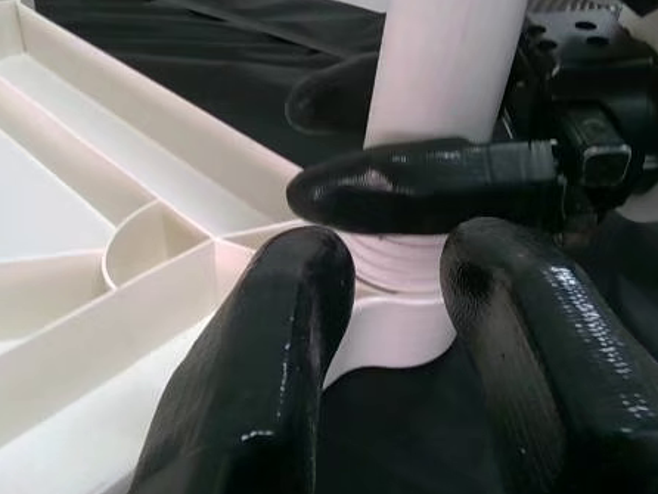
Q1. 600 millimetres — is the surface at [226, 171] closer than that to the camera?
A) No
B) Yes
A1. B

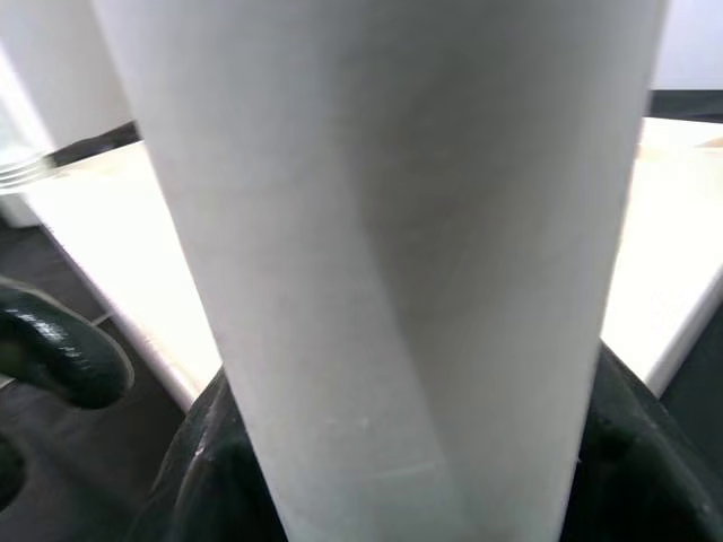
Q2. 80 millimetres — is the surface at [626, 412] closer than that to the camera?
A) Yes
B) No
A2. A

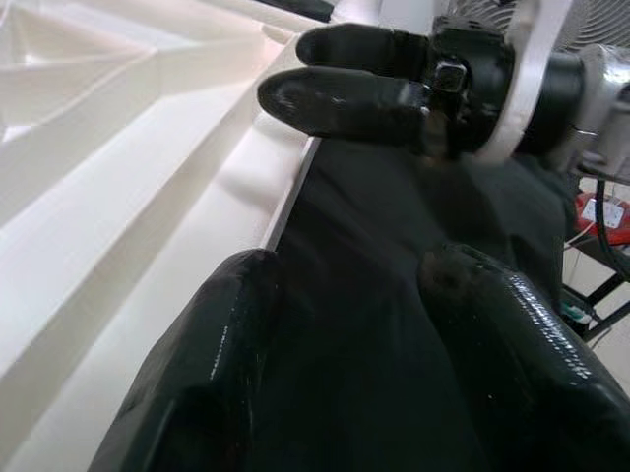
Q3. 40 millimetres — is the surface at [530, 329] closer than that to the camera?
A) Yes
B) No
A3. B

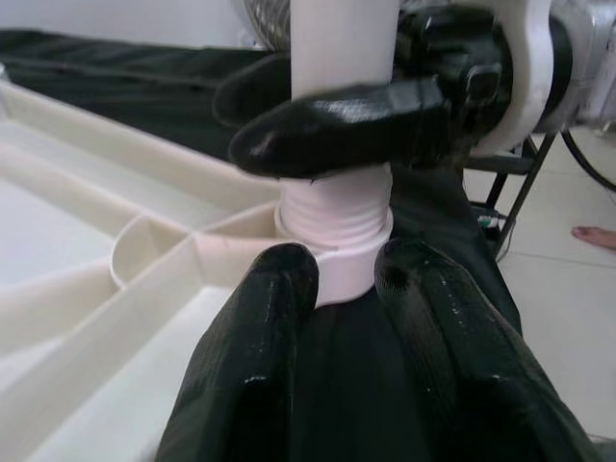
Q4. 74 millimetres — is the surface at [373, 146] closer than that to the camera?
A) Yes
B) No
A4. B

